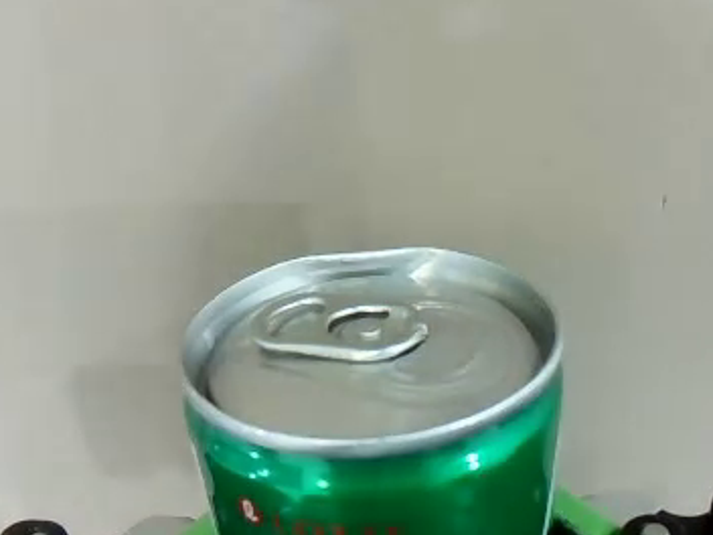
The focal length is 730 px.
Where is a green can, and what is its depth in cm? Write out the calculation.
Pixel: (375, 392)
Endpoints: (201, 466), (553, 466)
Span in the image = 553 − 201 = 352 px
True span ≈ 4.7 cm
Distance from the camera = focal length × true span / span in the image = 730 × 4.7 / 352 = 9.7 cm
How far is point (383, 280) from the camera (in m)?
0.117
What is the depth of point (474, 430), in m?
0.084
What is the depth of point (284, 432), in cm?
8.7
